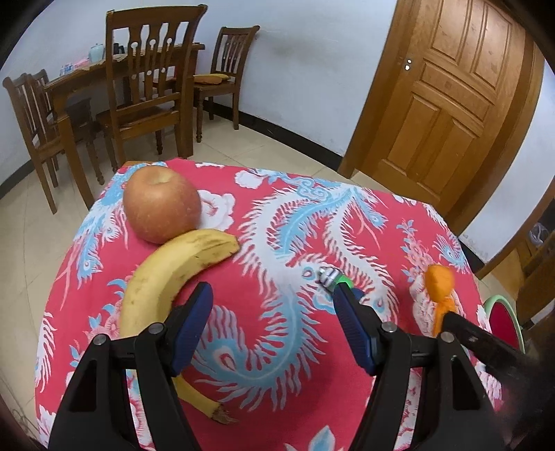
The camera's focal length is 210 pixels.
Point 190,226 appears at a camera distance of 0.175 m.
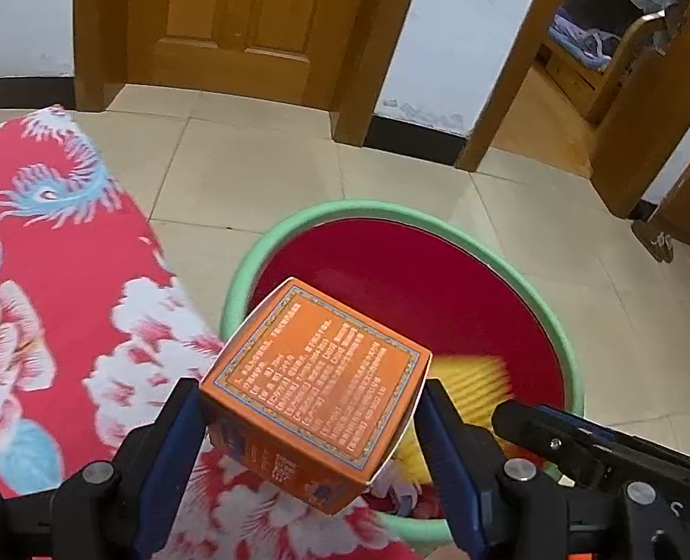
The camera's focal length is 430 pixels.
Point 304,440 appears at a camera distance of 0.095 m.
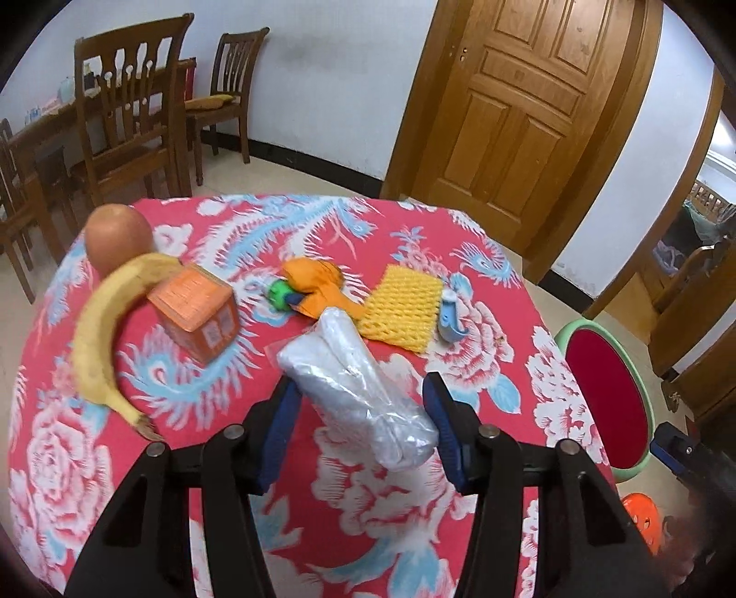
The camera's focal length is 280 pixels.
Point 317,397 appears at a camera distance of 0.107 m.
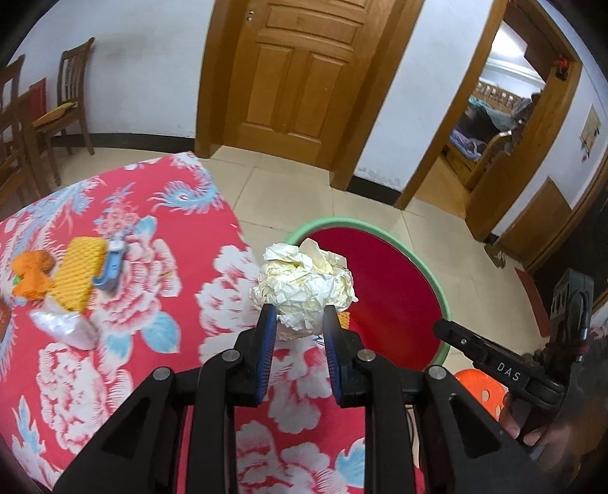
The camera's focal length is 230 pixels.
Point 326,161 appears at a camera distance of 1.485 m.
